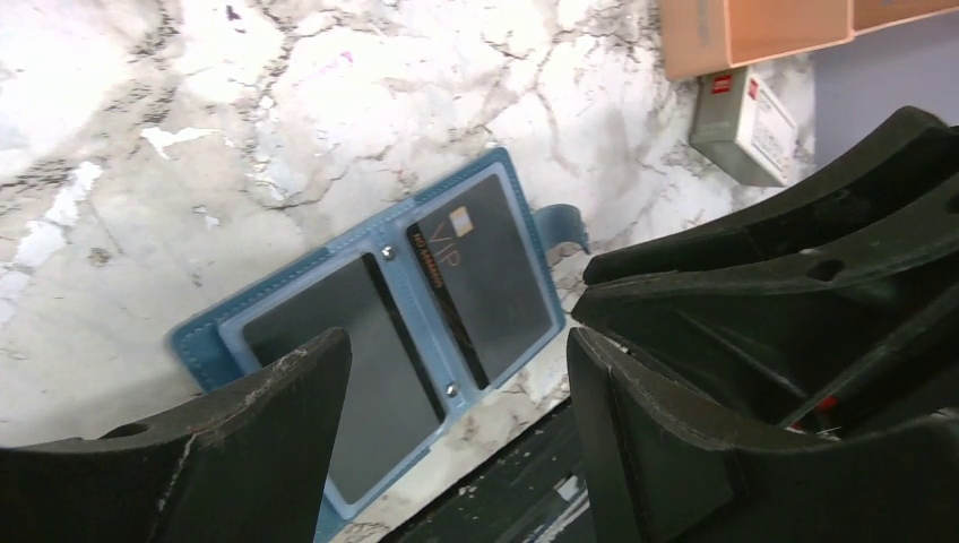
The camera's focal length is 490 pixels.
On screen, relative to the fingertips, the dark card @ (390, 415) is lower.
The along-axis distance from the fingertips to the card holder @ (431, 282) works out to 0.047 m.
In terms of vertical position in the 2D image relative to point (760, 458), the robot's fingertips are further up.
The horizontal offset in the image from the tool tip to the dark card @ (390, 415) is 0.031 m to the left.
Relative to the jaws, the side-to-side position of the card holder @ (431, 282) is 0.014 m to the left.
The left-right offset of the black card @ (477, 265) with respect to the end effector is 0.005 m to the right.
